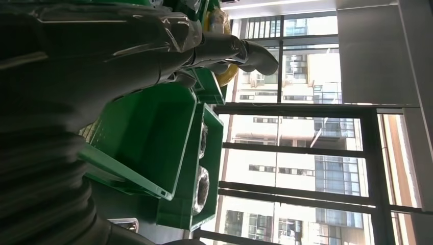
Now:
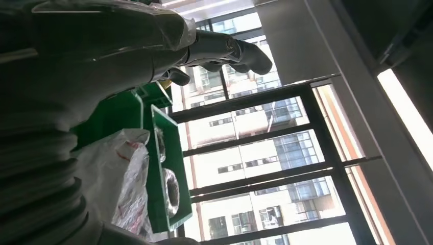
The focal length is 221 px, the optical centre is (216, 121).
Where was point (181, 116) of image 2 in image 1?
[227, 109]
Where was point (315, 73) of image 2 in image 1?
[385, 98]
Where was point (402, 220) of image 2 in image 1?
out of view
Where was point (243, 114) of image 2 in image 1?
[290, 119]
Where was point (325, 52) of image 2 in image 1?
[407, 77]
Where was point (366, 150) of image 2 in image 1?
[425, 201]
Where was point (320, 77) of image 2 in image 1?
[391, 104]
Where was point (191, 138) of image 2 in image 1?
[232, 131]
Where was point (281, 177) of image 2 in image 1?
[311, 198]
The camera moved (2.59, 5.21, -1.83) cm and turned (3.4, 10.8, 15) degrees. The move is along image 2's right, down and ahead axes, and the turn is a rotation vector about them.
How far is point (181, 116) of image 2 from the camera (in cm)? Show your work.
Match in image 1: (227, 109)
Lens distortion: small
Corrected for the turn = (227, 109) rotated by (-3.4, -10.8, -15) degrees = (184, 125)
Disparity in y = 125 - 116 = 9 px, too small to triangulate
Depth ~ 192.5 cm
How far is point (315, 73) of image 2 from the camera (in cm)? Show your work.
Match in image 1: (385, 98)
Lens distortion: small
Corrected for the turn = (385, 98) rotated by (-3.4, -10.8, -15) degrees = (318, 80)
Disparity in y = 80 - 73 = 7 px, too small to triangulate
Depth ~ 163.1 cm
